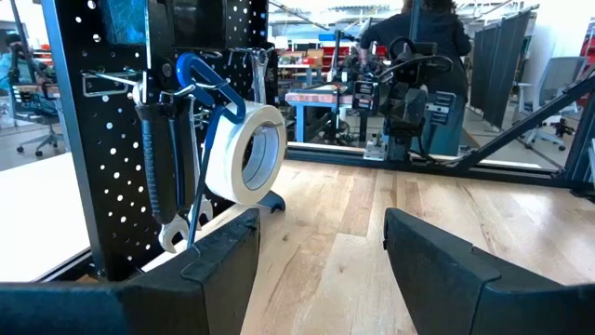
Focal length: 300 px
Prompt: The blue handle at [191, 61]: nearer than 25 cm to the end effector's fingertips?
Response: Yes.

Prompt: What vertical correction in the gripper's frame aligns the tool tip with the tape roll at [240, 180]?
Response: 6.1 cm down.

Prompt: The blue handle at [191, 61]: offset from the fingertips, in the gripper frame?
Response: 8.8 cm left; 5.5 cm up; 12.9 cm forward.

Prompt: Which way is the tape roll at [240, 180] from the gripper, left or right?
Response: Left.

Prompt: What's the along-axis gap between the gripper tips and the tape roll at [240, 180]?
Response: Approximately 19.5 cm.

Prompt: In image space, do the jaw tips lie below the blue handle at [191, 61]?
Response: Yes.

